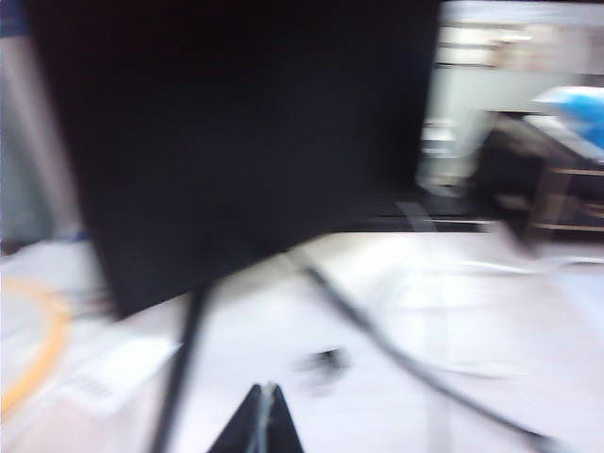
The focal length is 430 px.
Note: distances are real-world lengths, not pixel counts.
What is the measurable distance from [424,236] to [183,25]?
0.370 metres

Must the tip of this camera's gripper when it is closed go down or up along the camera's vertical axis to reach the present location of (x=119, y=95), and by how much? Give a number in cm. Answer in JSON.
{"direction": "up", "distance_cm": 11.4}

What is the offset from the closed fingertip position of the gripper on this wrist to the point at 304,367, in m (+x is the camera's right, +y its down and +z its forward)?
(0.005, 0.073, 0.246)

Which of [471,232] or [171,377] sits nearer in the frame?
[171,377]

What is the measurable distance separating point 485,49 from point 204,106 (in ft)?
1.635

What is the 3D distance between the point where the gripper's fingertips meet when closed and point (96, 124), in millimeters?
214

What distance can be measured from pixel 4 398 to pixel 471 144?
1.975 feet

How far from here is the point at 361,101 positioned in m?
0.382

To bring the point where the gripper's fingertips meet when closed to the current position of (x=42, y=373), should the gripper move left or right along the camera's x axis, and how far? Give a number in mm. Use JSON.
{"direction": "left", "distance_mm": 137}

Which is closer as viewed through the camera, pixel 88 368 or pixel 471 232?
pixel 88 368

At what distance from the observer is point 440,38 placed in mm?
414

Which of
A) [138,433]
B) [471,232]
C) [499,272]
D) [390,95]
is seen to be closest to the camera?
[138,433]

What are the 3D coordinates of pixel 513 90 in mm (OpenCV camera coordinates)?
(294, -198, 620)

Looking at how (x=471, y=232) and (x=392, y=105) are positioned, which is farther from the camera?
(x=471, y=232)

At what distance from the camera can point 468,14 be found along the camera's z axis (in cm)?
42.5

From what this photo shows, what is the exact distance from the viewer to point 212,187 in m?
0.318

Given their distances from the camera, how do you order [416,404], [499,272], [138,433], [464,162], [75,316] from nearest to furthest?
[138,433], [416,404], [75,316], [499,272], [464,162]

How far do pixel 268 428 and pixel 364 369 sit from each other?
274 millimetres

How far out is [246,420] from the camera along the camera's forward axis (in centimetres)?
8.3

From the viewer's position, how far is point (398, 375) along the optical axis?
33.7 cm

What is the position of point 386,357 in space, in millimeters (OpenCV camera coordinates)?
(63, 107, 353)

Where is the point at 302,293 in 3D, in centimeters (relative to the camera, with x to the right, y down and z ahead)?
(-0.7, 6.5, 42.3)

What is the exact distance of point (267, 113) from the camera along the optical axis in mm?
321

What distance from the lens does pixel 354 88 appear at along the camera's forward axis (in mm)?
368

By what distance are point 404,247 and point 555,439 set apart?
0.249 metres

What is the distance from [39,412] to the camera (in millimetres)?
297

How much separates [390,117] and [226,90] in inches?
7.27
